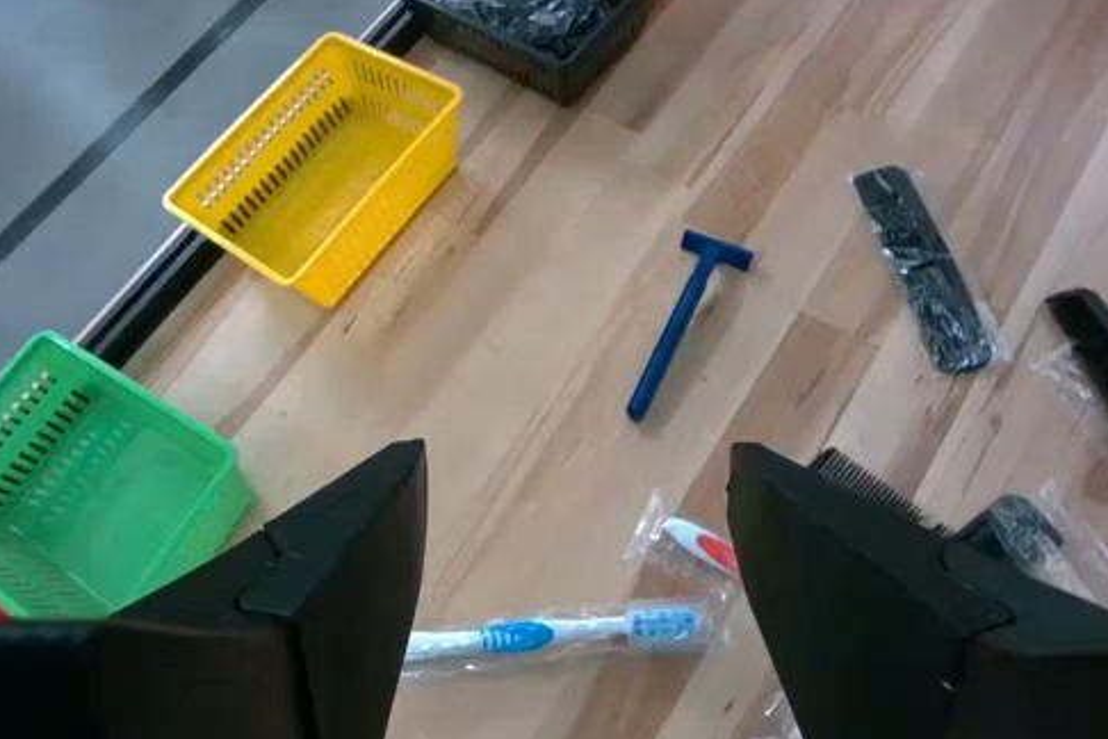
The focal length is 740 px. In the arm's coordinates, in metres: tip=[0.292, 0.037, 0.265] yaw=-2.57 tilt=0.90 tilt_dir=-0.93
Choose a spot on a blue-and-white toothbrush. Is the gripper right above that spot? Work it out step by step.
Blue-and-white toothbrush: at (660, 626)
Going straight down, the gripper lands at: (584, 699)
Gap right in the picture ≈ 0.034 m
Gap up in the picture ≈ 0.027 m
Picture right, in the arm's axes = (cos(yaw), sin(yaw)) = (cos(-2.57), sin(-2.57)) = (-0.841, -0.541)
Picture up, in the arm's axes = (-sin(yaw), cos(yaw)) = (0.541, -0.841)
Move = gap right × picture right + gap up × picture up = 0.034 × (-0.841, -0.541) + 0.027 × (0.541, -0.841) = (-0.014, -0.041) m
Target = tip + move = (0.292, 0.037) + (-0.014, -0.041) = (0.278, -0.004) m
Distance to move = √((-0.014)² + (-0.041)²) = 0.043 m
Lined up (within 0.02 m)? 0.043 ≥ 0.02, so no
